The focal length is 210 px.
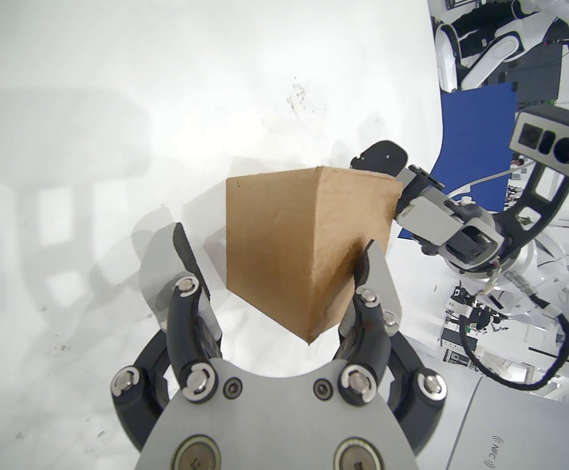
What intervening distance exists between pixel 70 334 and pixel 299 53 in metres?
0.24

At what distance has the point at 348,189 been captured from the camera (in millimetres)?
106

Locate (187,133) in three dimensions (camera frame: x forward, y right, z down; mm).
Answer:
(123, -52, -63)

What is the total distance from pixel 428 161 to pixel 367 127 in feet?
0.85

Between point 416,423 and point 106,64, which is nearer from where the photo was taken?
point 416,423

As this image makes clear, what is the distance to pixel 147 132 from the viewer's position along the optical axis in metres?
0.11

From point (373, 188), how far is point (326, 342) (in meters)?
0.21

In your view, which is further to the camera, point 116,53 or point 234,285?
point 234,285

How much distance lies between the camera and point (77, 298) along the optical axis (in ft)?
0.33

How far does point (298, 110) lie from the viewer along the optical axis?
17.6 cm

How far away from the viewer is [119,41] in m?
0.09

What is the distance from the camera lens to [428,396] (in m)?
0.06

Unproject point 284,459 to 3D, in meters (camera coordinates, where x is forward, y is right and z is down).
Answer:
(0.045, 0.002, 0.049)

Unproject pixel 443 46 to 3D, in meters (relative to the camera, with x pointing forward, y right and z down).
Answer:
(1.521, 1.324, -1.547)

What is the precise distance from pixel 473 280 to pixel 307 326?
208 millimetres

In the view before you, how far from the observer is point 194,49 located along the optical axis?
0.383 feet

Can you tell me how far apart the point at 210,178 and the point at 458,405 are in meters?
0.43

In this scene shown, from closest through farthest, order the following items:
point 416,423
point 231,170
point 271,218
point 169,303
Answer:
point 416,423 < point 169,303 < point 271,218 < point 231,170

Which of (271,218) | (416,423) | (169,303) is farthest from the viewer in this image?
(271,218)

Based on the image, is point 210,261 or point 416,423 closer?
point 416,423

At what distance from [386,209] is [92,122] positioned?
0.556ft

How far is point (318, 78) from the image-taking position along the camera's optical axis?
0.604 feet

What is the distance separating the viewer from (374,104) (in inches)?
9.98
